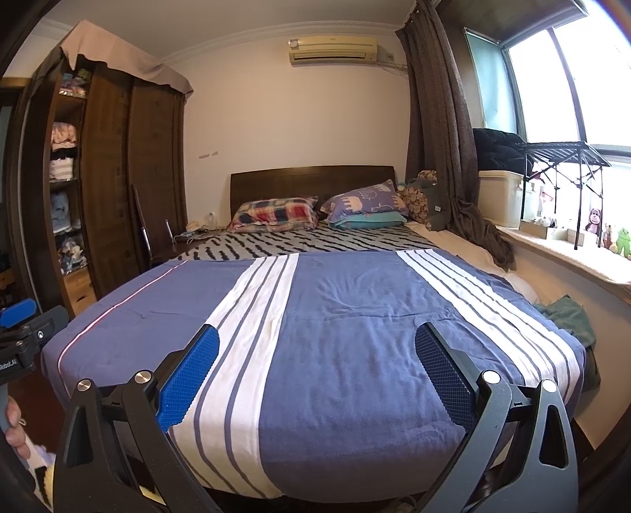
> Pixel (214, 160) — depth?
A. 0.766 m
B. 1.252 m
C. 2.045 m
C
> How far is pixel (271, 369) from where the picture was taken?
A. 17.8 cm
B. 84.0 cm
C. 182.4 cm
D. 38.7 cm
D
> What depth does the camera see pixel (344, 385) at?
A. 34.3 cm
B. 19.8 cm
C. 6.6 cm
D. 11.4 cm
A
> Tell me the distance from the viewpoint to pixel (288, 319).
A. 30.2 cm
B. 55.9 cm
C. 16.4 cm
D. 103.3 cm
B
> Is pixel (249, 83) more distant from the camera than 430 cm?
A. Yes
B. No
B
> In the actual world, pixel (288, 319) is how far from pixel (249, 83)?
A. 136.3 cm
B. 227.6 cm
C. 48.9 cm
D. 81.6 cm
B
